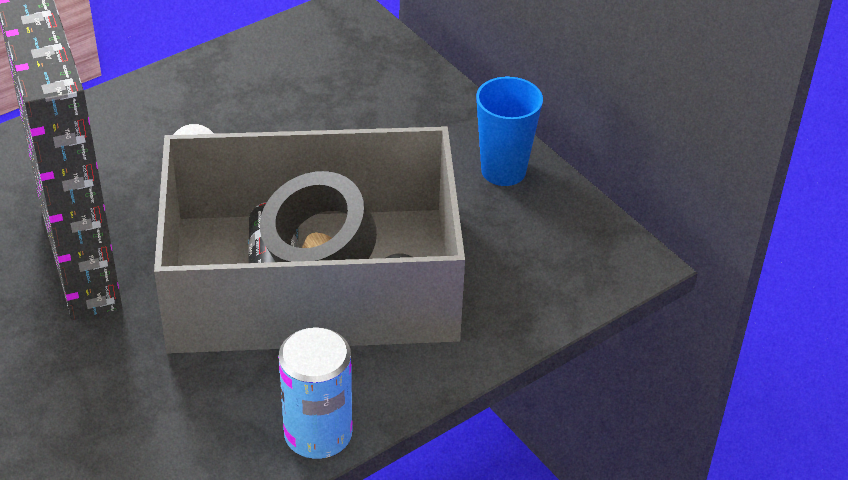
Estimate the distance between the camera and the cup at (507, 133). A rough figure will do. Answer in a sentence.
The camera is 5 ft from the cup at (507, 133).
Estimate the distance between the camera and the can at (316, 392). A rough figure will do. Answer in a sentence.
The camera is 4 ft from the can at (316, 392).
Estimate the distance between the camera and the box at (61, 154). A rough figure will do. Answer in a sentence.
The camera is 5 ft from the box at (61, 154).
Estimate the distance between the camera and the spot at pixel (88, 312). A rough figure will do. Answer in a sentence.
The camera is 5 ft from the spot at pixel (88, 312).
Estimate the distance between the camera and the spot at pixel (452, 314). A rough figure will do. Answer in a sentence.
The camera is 5 ft from the spot at pixel (452, 314).
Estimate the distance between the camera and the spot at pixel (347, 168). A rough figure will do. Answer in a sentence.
The camera is 5 ft from the spot at pixel (347, 168).
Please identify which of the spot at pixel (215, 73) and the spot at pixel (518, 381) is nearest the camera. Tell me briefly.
Looks like the spot at pixel (518, 381).
